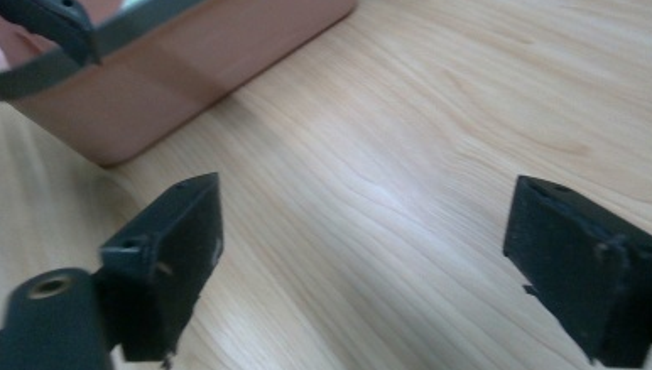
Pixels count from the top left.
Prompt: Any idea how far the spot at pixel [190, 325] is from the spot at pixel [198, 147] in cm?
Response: 11.7 centimetres

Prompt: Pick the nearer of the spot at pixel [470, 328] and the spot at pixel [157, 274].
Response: the spot at pixel [157, 274]

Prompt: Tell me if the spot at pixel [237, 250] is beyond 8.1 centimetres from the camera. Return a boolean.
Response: true

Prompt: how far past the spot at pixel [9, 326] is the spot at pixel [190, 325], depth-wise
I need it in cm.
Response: 13.3 centimetres

